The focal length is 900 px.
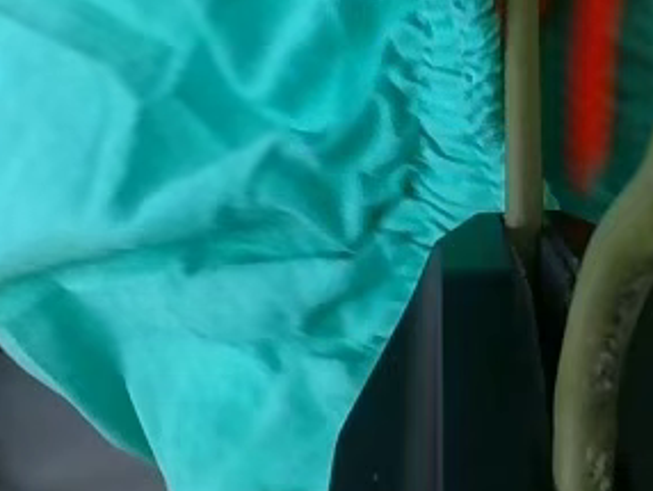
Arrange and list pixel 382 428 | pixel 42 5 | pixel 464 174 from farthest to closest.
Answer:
pixel 42 5 > pixel 464 174 > pixel 382 428

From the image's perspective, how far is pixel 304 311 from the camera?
0.426ft

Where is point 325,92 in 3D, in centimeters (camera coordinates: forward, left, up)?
(12.0, 0.0, 2.1)

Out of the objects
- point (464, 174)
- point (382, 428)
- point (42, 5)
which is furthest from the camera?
point (42, 5)

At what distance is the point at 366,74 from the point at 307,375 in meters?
0.045

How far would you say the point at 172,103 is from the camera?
146mm

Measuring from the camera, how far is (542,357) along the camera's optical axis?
0.068m

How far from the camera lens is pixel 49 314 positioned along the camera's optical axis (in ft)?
0.607

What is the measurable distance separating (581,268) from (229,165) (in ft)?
0.240

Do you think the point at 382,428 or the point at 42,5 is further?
the point at 42,5

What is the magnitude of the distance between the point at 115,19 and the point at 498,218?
0.322ft

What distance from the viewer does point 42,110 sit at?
17.7 centimetres

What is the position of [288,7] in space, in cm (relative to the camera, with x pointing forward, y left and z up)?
(12.3, 0.5, 3.3)

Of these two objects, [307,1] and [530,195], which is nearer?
[530,195]

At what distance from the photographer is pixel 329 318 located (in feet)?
0.420

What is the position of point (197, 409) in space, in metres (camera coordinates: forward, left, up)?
(0.156, 0.021, -0.027)

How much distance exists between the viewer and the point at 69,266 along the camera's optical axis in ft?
0.574

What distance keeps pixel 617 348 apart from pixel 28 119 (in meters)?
0.144

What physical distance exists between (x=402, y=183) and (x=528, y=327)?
0.158 ft

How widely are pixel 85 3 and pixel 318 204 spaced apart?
0.069 meters

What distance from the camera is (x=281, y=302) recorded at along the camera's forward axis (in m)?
0.133

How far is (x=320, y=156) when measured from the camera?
0.122 metres
